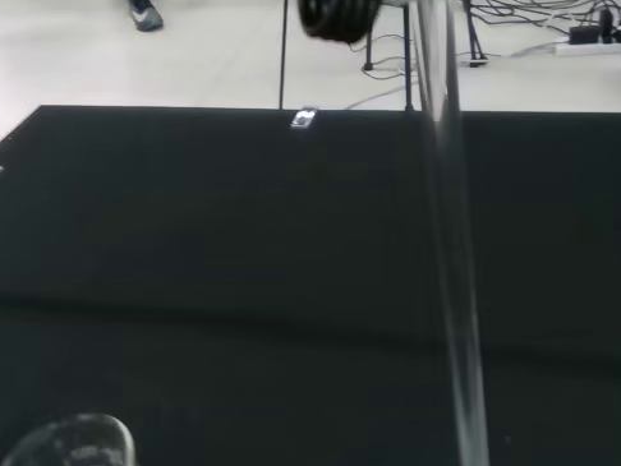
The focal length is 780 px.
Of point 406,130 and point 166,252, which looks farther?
point 406,130

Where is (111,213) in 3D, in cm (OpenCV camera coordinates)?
(-19.1, -1.8, 74.6)

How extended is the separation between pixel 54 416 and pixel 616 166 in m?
0.515

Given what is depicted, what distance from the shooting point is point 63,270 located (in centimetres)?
68.1

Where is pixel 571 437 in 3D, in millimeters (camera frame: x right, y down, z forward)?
(158, 124, 484)

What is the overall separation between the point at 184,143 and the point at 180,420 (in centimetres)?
38.6

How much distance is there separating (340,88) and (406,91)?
9.08 inches

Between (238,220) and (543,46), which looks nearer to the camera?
(238,220)

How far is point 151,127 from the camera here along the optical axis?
0.882 m

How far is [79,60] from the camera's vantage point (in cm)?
298.0

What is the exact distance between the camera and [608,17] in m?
2.701

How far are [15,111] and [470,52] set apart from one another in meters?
1.590

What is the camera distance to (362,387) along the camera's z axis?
534 millimetres

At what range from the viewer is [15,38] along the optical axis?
3.235 meters

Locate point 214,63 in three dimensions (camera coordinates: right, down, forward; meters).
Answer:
(-0.350, -0.618, 2.820)

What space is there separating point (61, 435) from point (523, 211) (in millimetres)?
424

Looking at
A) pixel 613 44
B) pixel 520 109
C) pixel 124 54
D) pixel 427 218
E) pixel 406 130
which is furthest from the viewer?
pixel 124 54

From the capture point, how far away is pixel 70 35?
3.200m

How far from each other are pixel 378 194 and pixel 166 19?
272.0 centimetres

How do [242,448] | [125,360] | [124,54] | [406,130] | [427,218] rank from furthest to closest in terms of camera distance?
1. [124,54]
2. [406,130]
3. [427,218]
4. [125,360]
5. [242,448]

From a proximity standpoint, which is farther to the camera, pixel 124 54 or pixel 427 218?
pixel 124 54

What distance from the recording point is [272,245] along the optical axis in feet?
2.212

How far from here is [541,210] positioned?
672 millimetres
